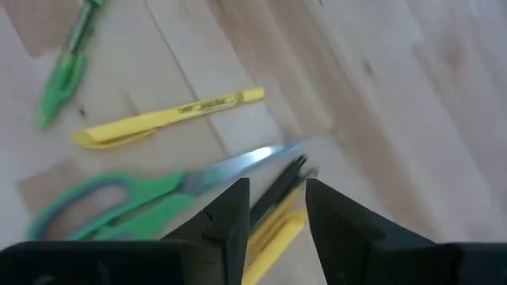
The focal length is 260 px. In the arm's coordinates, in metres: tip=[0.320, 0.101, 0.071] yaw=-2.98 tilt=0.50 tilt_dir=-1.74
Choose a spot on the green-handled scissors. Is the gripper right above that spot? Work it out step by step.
Green-handled scissors: pixel (120, 201)
Where the gripper would land: (247, 181)
Offset right in the image: about -0.089 m
Offset up in the image: about -0.013 m
Image right, in the arm's axes = (cos(yaw), sin(yaw)) = (cos(-2.98), sin(-2.98)) = (-0.987, -0.161)
Image up, in the arm's axes = (-sin(yaw), cos(yaw)) = (0.161, -0.987)
Move = offset right * image right + offset up * image up = -0.089 * (-0.987, -0.161) + (-0.013) * (0.161, -0.987) = (0.086, 0.027) m
Target = tip + move = (0.320, 0.101) + (0.086, 0.027) = (0.406, 0.128) m
Length of the move = sqrt(0.086^2 + 0.027^2) = 0.090 m
Lined up (within 0.02 m)? 0.090 >= 0.02, so no
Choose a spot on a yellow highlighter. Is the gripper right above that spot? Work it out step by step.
Yellow highlighter: pixel (167, 115)
Where the gripper would land: (247, 181)
Offset right in the image: about -0.059 m
Offset up in the image: about 0.047 m
Image right, in the arm's axes = (cos(yaw), sin(yaw)) = (cos(-2.98), sin(-2.98)) = (-0.987, -0.161)
Image up, in the arm's axes = (-sin(yaw), cos(yaw)) = (0.161, -0.987)
Move = offset right * image right + offset up * image up = -0.059 * (-0.987, -0.161) + 0.047 * (0.161, -0.987) = (0.066, -0.037) m
Target = tip + move = (0.320, 0.101) + (0.066, -0.037) = (0.386, 0.064) m
Length of the move = sqrt(0.066^2 + (-0.037)^2) = 0.076 m
Lined up (within 0.02 m)? 0.076 >= 0.02, so no
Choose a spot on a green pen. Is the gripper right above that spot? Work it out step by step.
Green pen: pixel (67, 66)
Where the gripper would land: (247, 181)
Offset right in the image: about -0.128 m
Offset up in the image: about 0.080 m
Image right, in the arm's axes = (cos(yaw), sin(yaw)) = (cos(-2.98), sin(-2.98)) = (-0.987, -0.161)
Image up, in the arm's axes = (-sin(yaw), cos(yaw)) = (0.161, -0.987)
Move = offset right * image right + offset up * image up = -0.128 * (-0.987, -0.161) + 0.080 * (0.161, -0.987) = (0.139, -0.058) m
Target = tip + move = (0.320, 0.101) + (0.139, -0.058) = (0.459, 0.043) m
Length of the move = sqrt(0.139^2 + (-0.058)^2) = 0.151 m
Lined up (within 0.02 m)? 0.151 >= 0.02, so no
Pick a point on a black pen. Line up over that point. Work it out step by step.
Black pen: pixel (279, 184)
Where the gripper would land: (247, 181)
Offset right in the image: about 0.023 m
Offset up in the image: about -0.002 m
Image right, in the arm's axes = (cos(yaw), sin(yaw)) = (cos(-2.98), sin(-2.98)) = (-0.987, -0.161)
Image up, in the arm's axes = (-sin(yaw), cos(yaw)) = (0.161, -0.987)
Move = offset right * image right + offset up * image up = 0.023 * (-0.987, -0.161) + (-0.002) * (0.161, -0.987) = (-0.023, -0.002) m
Target = tip + move = (0.320, 0.101) + (-0.023, -0.002) = (0.297, 0.099) m
Length of the move = sqrt((-0.023)^2 + (-0.002)^2) = 0.023 m
Lined up before moving (within 0.02 m)? 0.023 >= 0.02, so no
